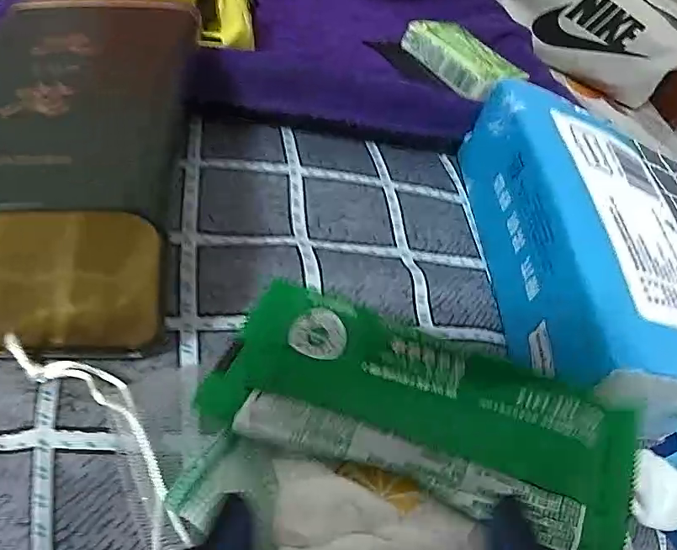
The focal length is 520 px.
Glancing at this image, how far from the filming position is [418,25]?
12.61 inches

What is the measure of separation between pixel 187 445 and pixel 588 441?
4.41 inches

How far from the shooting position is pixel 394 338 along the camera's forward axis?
0.145 m

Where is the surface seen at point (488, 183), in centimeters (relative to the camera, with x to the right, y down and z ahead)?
(6.7, -4.3, 22.7)

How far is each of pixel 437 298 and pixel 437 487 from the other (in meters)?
0.093

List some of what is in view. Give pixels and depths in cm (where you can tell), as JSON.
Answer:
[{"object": "purple towel", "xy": [344, 33], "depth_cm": 32.0}, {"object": "white cloth", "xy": [378, 546], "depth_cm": 10.6}, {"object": "dark tin", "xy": [42, 168], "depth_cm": 10.0}, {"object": "white string", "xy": [110, 404]}, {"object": "blue tissue pack", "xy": [598, 261], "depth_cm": 15.9}, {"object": "green packet", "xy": [429, 413], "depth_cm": 13.0}]

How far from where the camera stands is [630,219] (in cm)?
18.2

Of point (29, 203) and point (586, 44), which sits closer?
point (29, 203)

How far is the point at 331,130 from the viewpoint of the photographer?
0.800ft

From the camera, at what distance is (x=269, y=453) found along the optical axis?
123 mm

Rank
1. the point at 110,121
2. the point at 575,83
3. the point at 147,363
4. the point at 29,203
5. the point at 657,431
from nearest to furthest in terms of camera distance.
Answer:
the point at 29,203
the point at 110,121
the point at 147,363
the point at 657,431
the point at 575,83

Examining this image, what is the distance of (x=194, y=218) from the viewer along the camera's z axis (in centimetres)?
18.6

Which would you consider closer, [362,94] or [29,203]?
[29,203]

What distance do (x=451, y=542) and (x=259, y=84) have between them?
18.9 centimetres

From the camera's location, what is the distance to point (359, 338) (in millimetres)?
144

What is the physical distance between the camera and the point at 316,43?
297 millimetres

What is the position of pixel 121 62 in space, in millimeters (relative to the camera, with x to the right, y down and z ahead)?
(-62, -64, 132)

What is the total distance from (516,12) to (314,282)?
362mm
